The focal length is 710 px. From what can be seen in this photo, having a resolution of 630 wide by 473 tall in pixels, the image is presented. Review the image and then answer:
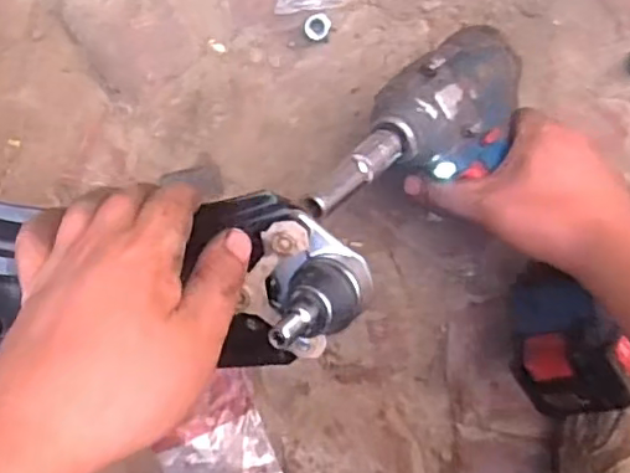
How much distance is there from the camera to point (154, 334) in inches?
11.03

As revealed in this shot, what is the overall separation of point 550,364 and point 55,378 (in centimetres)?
32.6

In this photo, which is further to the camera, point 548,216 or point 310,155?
point 310,155

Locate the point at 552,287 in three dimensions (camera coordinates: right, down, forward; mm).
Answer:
(157, 34, 490)

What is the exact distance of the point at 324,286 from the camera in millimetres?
344

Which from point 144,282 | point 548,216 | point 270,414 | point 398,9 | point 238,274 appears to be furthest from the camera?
point 270,414

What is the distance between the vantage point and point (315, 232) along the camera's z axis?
14.37 inches

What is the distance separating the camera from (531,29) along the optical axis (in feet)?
1.79

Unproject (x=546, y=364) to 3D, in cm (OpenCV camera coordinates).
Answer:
(14.8, 8.2, 47.3)

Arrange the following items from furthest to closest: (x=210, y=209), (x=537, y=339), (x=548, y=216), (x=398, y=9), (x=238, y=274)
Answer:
(x=398, y=9)
(x=537, y=339)
(x=548, y=216)
(x=210, y=209)
(x=238, y=274)

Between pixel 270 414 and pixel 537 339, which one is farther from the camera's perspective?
pixel 270 414

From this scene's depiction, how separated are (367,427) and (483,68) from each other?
30.4 cm

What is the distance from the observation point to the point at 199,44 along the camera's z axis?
54.7 cm

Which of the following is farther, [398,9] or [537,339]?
[398,9]

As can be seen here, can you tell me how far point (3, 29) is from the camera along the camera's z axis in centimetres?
54.6

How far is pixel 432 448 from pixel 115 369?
39.9 centimetres

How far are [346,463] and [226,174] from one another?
26.1 centimetres

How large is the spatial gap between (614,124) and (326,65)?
22.1cm

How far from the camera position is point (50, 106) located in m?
0.56

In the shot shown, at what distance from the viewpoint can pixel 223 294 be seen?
307mm

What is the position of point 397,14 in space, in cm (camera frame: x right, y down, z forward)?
(6.2, -16.9, 54.7)

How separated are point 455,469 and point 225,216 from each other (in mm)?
356

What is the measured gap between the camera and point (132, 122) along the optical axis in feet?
1.85
